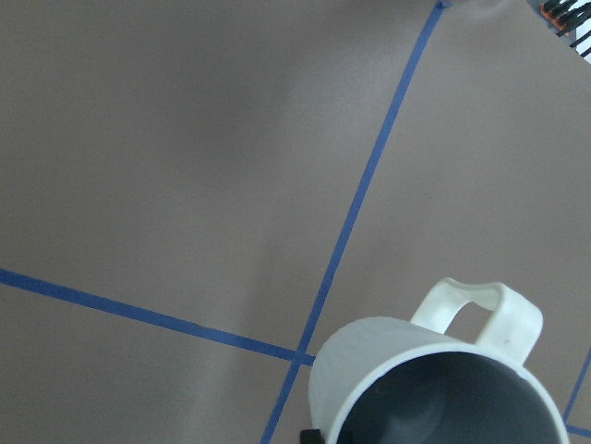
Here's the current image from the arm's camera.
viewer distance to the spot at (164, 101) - 32.2cm
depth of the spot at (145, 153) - 32.2cm
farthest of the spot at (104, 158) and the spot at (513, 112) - the spot at (513, 112)
